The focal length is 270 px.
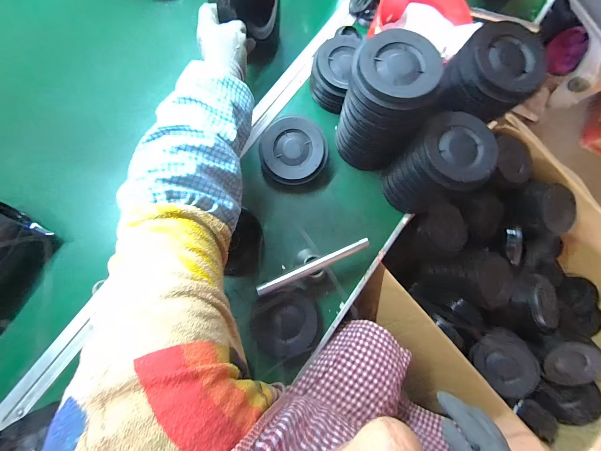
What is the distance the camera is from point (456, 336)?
59.7cm

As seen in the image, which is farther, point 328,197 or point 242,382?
point 328,197

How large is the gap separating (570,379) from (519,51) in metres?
0.685

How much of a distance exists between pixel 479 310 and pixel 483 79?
0.468 metres

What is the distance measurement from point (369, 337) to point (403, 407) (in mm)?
233

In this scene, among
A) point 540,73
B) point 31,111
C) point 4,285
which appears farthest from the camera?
point 31,111

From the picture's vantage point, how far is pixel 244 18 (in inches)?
17.56

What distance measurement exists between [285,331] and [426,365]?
14.33 inches

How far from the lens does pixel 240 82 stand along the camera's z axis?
1.183 ft

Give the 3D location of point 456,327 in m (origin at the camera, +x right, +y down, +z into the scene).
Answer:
(0.350, 0.228, 0.599)

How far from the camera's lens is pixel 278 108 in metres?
0.528

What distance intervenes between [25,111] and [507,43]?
35.81 inches

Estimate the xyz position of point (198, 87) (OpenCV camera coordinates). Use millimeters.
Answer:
(-124, -168, 325)

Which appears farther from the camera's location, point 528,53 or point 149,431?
point 528,53

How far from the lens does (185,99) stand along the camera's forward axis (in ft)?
1.077

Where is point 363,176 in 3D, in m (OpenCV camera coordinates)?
(0.122, -0.095, 0.517)

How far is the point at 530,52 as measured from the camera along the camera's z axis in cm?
37.6

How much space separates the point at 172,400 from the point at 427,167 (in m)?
0.400

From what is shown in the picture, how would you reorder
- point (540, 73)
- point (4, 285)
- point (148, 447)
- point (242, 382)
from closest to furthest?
point (148, 447) < point (242, 382) < point (540, 73) < point (4, 285)

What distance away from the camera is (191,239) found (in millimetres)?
255

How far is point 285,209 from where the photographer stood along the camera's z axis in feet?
1.665

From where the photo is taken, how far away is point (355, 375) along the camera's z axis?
0.437 metres

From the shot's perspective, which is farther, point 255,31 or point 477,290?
point 477,290
